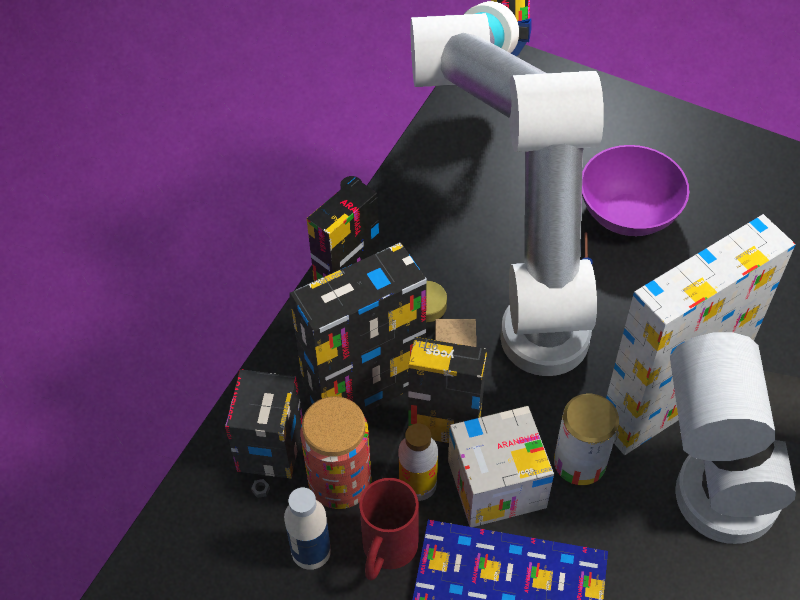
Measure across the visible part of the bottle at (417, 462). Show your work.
Actual span ≈ 4.5 cm
Endpoints: (399, 462), (437, 462)
Span in the image = 437 − 399 = 38 px
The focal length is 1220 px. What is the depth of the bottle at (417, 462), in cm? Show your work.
Distance from the camera = focal length × actual span / span in the image = 1220 × 4.5 / 38 = 144.5 cm
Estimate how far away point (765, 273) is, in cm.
135.5
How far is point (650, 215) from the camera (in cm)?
174.8
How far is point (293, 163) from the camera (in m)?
2.670
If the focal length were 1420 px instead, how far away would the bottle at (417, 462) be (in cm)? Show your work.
Distance from the camera = focal length × actual span / span in the image = 1420 × 4.5 / 38 = 168.2 cm
